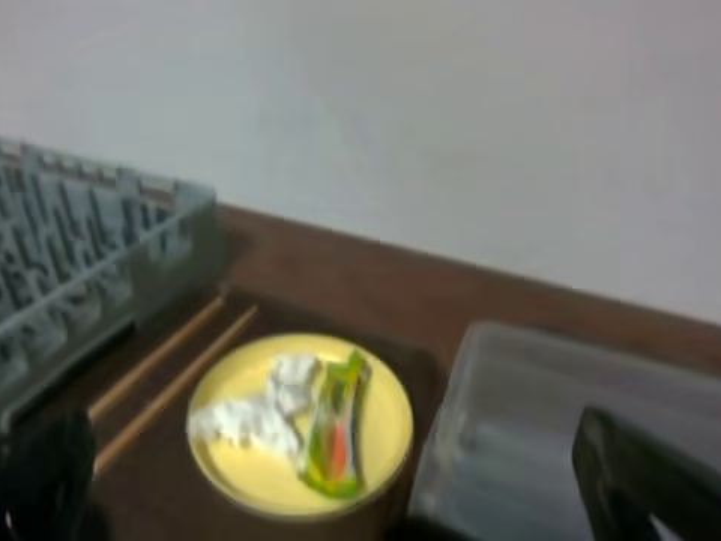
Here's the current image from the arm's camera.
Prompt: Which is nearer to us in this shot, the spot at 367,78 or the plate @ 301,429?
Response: plate @ 301,429

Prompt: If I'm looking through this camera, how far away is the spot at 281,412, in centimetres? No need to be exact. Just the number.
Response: 40

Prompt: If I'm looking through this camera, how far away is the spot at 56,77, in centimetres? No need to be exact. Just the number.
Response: 76

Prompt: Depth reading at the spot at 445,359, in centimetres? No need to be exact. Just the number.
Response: 50

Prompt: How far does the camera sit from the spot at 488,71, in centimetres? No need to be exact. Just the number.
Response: 53

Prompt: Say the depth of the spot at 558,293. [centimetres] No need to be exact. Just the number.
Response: 61

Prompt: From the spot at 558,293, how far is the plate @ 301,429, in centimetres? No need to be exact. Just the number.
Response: 37

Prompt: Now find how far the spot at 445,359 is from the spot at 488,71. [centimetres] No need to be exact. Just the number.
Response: 31

